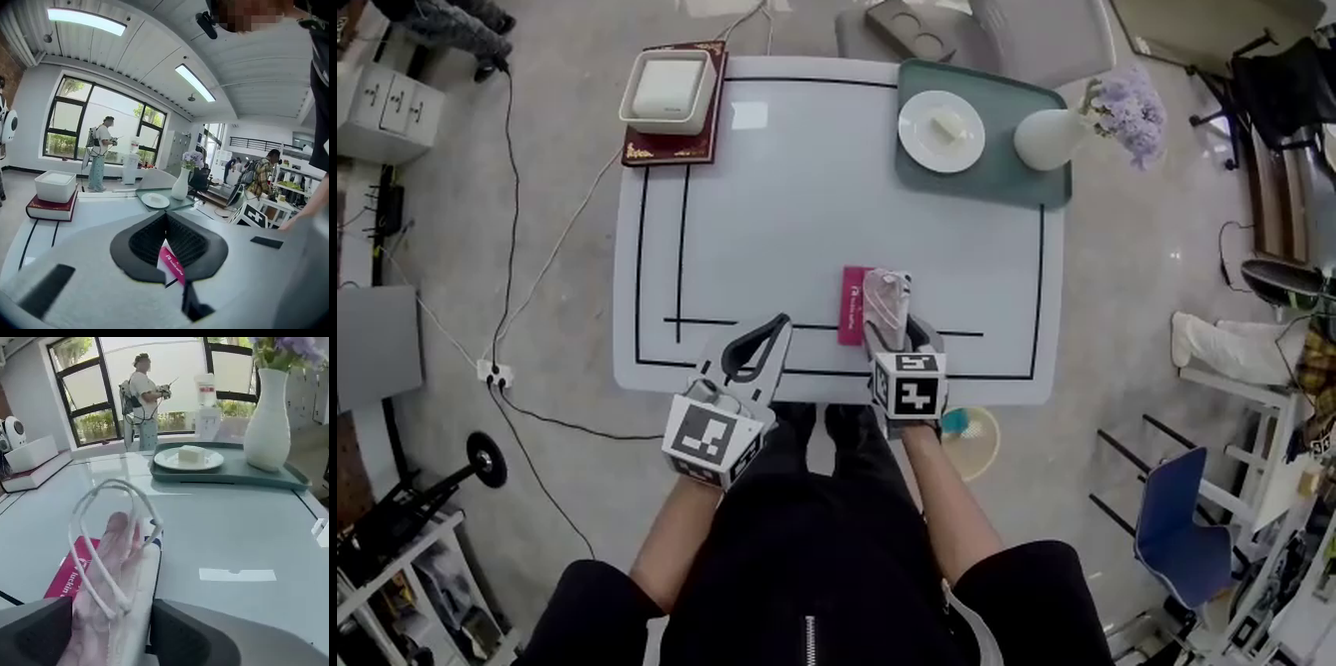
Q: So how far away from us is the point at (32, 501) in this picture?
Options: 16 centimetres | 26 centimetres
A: 26 centimetres
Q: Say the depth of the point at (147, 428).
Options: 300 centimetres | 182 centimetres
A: 182 centimetres
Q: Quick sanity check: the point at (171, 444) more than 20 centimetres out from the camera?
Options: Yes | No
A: Yes
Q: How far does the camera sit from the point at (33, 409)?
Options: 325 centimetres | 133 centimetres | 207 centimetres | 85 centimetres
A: 207 centimetres
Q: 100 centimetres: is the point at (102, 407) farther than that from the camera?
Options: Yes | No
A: Yes
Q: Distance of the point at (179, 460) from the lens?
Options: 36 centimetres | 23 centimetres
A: 36 centimetres
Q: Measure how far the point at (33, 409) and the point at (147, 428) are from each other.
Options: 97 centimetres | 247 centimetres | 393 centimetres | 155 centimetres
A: 247 centimetres
